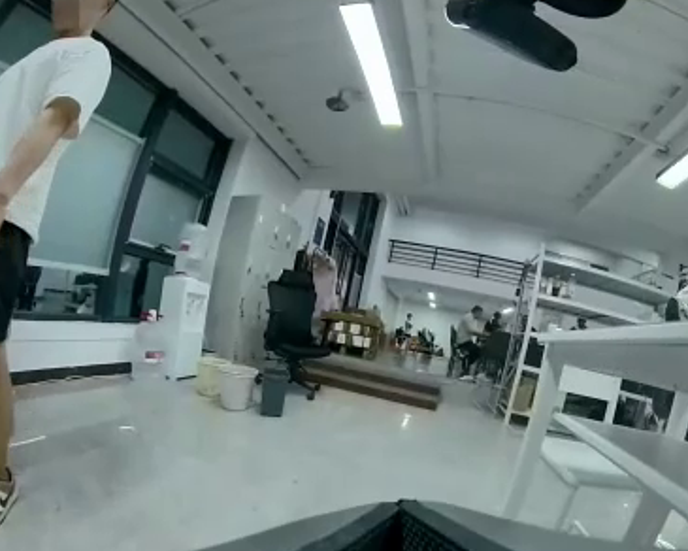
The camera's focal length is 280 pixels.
<question>Estimate how far from the lens the spot at (155,308) is. No need to be exact.</question>
<answer>2.7 m</answer>
<question>Pick the farther one: the spot at (362,433) or the spot at (153,382).</question>
<answer>the spot at (153,382)</answer>
<question>distance from camera to the spot at (474,340)? No need to be exact.</question>
<answer>4.6 m</answer>
<question>camera to the spot at (174,155) distance pls
No need to be exact.</question>
<answer>2.9 m</answer>
<question>what is distance between the spot at (155,308) and the spot at (562,395)
No need to be exact.</question>
<answer>4.4 m</answer>
